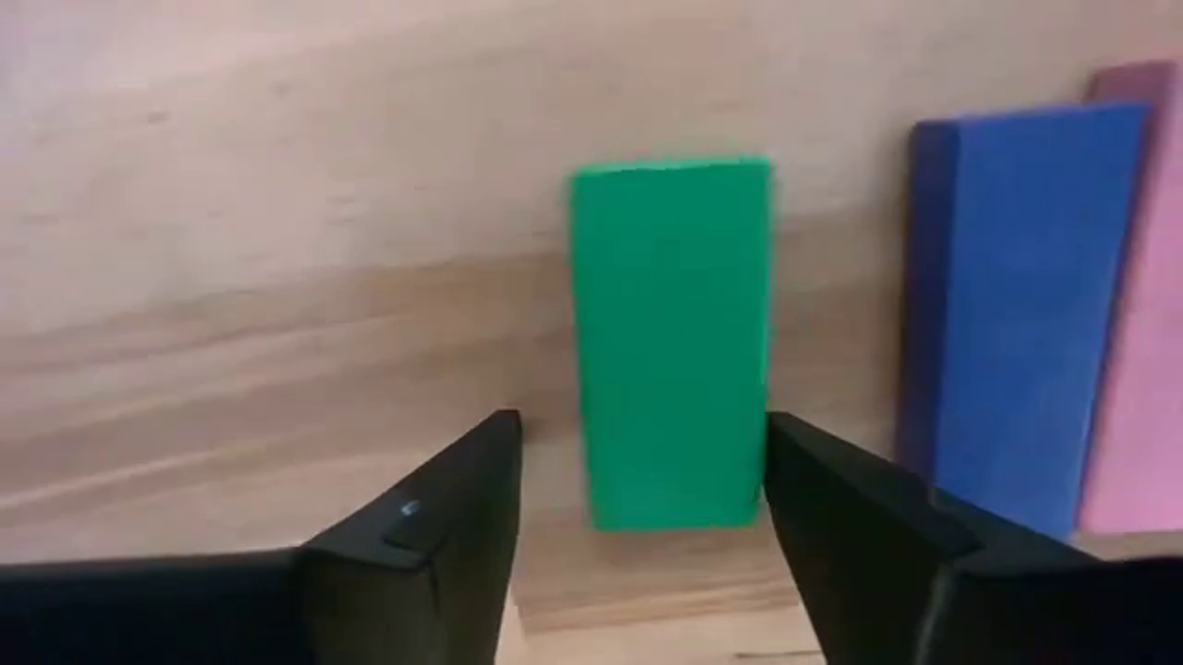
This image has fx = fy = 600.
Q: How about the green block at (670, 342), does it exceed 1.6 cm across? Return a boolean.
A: true
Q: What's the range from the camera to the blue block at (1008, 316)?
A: 9 cm
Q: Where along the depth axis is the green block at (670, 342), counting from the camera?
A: 9 cm
